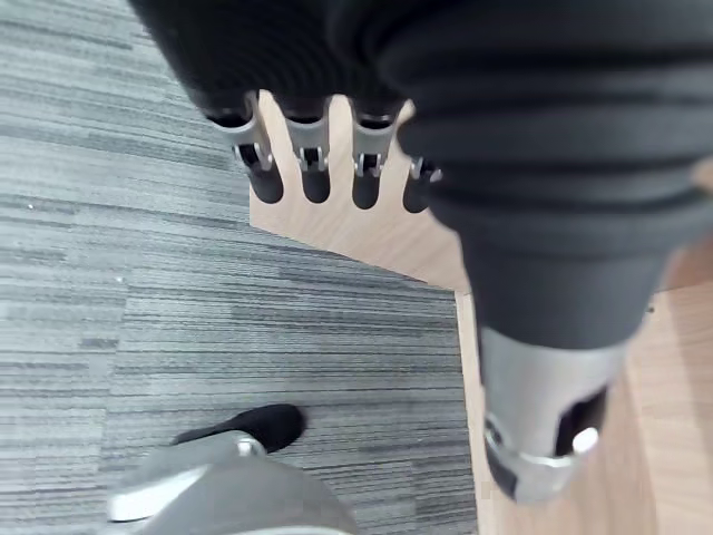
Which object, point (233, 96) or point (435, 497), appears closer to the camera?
point (233, 96)

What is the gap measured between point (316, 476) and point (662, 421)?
0.61 meters

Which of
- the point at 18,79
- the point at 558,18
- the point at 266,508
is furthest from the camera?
the point at 18,79

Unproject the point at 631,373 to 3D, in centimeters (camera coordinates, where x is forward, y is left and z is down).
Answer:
(64.9, -51.4, 18.7)

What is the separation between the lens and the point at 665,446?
1.918ft

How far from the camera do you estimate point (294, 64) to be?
0.06 metres

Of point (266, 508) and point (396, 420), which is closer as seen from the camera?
point (266, 508)

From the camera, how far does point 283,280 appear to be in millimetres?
587

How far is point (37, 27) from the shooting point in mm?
576

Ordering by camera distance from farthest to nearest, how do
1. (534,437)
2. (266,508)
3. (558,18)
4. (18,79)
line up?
(18,79) > (266,508) > (534,437) > (558,18)

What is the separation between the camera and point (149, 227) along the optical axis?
1.787ft

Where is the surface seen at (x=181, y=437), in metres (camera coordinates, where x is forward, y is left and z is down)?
(0.477, 0.261, 0.227)

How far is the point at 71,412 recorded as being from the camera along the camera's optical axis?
1.462ft

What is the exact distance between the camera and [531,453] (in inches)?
2.47

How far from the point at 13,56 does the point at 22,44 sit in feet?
0.10

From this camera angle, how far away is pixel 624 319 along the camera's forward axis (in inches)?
1.88

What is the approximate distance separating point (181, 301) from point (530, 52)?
0.58 meters

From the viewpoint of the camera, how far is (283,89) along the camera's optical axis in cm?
7.2

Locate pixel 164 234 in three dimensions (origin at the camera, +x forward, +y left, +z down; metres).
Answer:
(0.549, 0.327, -0.069)

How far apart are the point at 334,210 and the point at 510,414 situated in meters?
0.39

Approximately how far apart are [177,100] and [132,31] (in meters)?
0.17

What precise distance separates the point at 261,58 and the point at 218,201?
1.936ft

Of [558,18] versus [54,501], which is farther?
[54,501]
